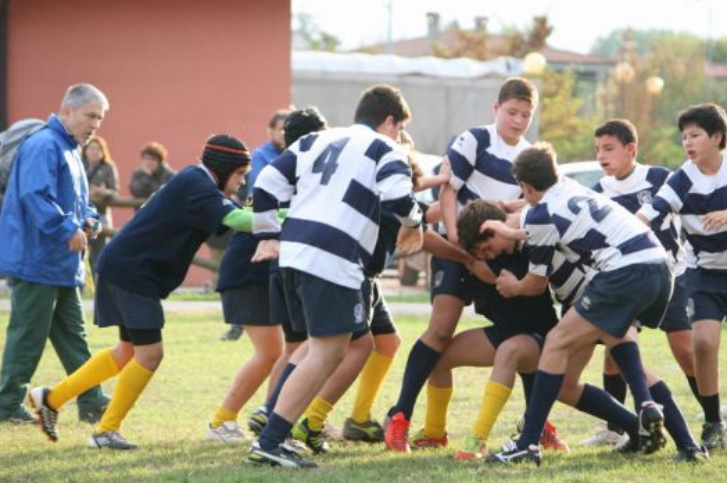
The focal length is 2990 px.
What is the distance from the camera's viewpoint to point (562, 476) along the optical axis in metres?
13.7

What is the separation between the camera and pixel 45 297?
1760cm

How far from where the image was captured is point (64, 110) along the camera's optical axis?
1742 centimetres

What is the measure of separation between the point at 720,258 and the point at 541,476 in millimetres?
2612

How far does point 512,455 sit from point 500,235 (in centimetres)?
110

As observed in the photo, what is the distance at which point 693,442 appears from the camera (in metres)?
14.7

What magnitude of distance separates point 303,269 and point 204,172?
1602 millimetres

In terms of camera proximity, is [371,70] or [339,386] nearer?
[339,386]

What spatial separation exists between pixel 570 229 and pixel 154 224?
2.47 meters

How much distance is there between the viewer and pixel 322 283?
556 inches

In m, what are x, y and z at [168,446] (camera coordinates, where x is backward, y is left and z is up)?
(-15.93, 1.04, -1.09)

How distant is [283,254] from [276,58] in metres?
29.7

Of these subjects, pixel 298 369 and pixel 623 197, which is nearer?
pixel 298 369

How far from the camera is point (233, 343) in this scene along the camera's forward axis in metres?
28.2

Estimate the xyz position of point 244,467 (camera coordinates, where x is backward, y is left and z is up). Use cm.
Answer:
(-1430, 57, -108)

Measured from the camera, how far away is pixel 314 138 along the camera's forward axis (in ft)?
47.5

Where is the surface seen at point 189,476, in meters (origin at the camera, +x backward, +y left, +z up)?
(-13.81, 0.80, -1.09)

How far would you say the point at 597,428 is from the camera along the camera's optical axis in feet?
59.4

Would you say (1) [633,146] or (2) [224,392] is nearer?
(1) [633,146]

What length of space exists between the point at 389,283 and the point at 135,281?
32.7 meters

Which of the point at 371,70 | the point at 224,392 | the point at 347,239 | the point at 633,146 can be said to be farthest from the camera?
the point at 371,70

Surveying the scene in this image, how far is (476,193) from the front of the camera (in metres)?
16.1

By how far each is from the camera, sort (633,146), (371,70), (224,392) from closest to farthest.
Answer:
(633,146) < (224,392) < (371,70)
